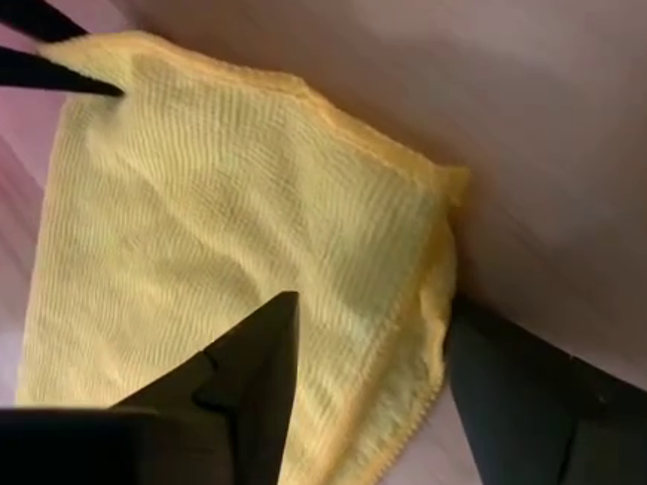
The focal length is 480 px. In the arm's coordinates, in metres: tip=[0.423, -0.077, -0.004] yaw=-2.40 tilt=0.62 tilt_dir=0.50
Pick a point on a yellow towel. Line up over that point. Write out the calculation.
Yellow towel: pixel (232, 197)
Going straight down, the gripper lands at: (381, 317)
Offset right in the image ~ -0.042 m
Offset up in the image ~ 0.025 m
Image right, in the arm's axes = (cos(yaw), sin(yaw)) = (cos(-2.40), sin(-2.40)) = (-0.737, -0.675)
Image up, in the arm's axes = (-sin(yaw), cos(yaw)) = (0.675, -0.737)
Move = offset right * image right + offset up * image up = -0.042 * (-0.737, -0.675) + 0.025 * (0.675, -0.737) = (0.048, 0.010) m
New position = tip + move = (0.423, -0.077) + (0.048, 0.010) = (0.471, -0.067) m
Length of the move = sqrt(0.048**2 + 0.010**2) = 0.049 m
Lined up already (within 0.02 m)? 0.049 >= 0.02, so no
